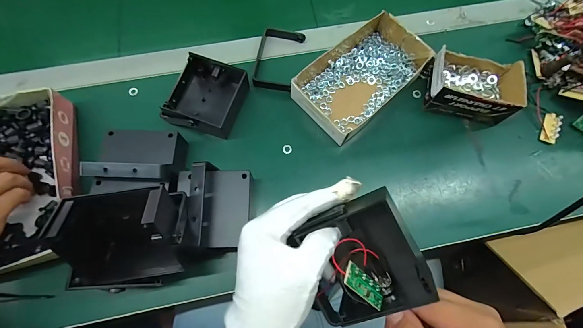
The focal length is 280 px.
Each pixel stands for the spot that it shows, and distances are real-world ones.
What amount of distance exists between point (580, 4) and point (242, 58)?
0.501 metres

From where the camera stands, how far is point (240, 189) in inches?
12.56

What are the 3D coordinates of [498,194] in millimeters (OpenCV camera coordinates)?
(261, 38, 358)

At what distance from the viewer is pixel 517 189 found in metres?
0.361

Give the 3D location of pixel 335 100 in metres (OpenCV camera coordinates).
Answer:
(0.062, -0.087, 0.394)

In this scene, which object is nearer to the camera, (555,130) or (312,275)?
(312,275)

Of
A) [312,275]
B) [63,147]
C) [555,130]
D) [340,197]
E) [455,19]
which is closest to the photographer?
[312,275]

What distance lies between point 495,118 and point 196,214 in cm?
38.8

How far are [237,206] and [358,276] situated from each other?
15.5cm

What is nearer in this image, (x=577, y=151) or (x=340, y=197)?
(x=340, y=197)

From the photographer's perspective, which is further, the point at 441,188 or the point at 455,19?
the point at 455,19

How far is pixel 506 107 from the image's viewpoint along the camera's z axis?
13.49 inches

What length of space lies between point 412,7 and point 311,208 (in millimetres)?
645

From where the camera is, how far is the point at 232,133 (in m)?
0.378

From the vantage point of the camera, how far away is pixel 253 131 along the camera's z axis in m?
0.382

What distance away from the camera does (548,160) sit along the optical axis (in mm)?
371

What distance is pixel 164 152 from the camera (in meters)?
0.332

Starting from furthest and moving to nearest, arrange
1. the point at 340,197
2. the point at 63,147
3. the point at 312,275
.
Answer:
the point at 63,147
the point at 340,197
the point at 312,275

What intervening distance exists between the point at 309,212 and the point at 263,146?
0.165 metres

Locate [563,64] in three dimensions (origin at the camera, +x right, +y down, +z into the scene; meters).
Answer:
(0.313, -0.114, 0.326)

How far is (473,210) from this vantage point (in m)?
0.353

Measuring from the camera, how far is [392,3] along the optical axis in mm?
690

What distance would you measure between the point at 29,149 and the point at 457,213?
0.531 metres
